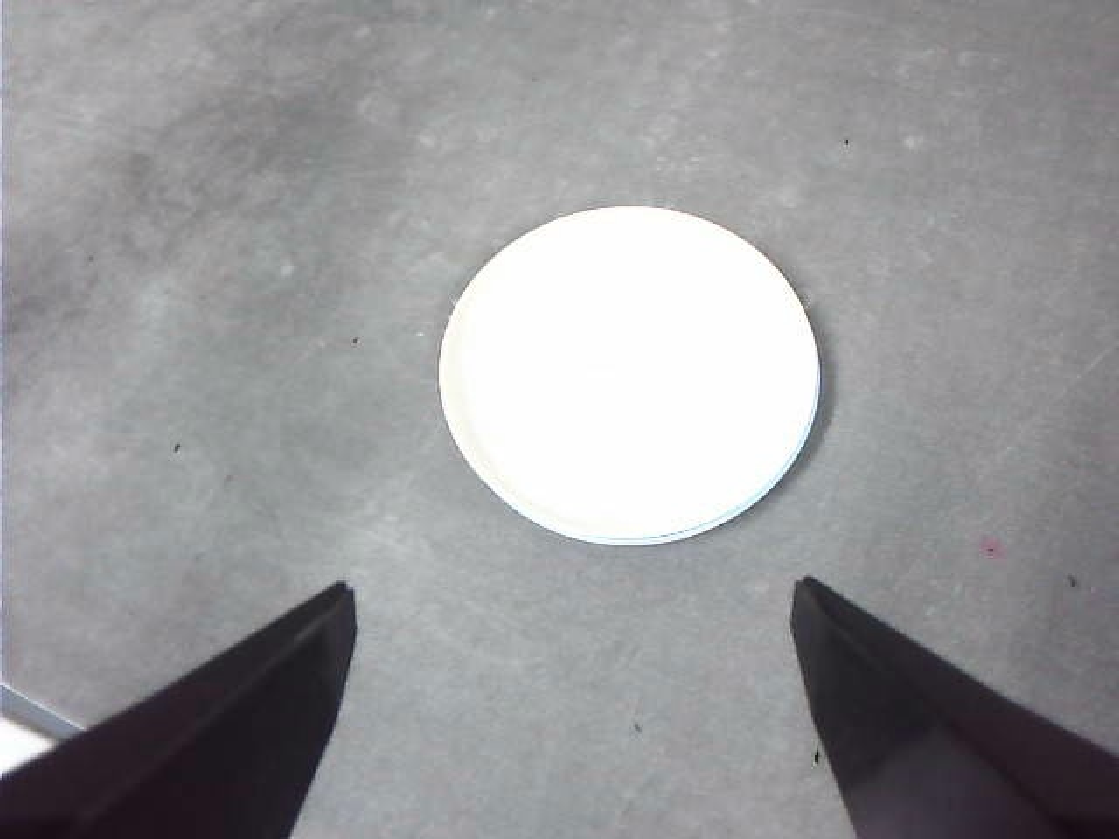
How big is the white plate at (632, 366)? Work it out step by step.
Physical size ≈ 20.1 cm
Edges: (465, 457), (792, 294)
Size in pixels = √((792 - 465)² + (457 - 294)²) = 365 px
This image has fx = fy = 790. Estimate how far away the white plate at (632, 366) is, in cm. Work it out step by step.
Distance from the camera = focal length × physical size / size in pixels = 790 × 20.1 / 365 = 43.5 cm
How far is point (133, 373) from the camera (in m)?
0.501
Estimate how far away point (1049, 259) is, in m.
0.457
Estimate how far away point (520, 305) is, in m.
0.478
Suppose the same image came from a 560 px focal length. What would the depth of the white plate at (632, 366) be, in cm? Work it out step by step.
Distance from the camera = focal length × physical size / size in pixels = 560 × 20.1 / 365 = 30.8 cm
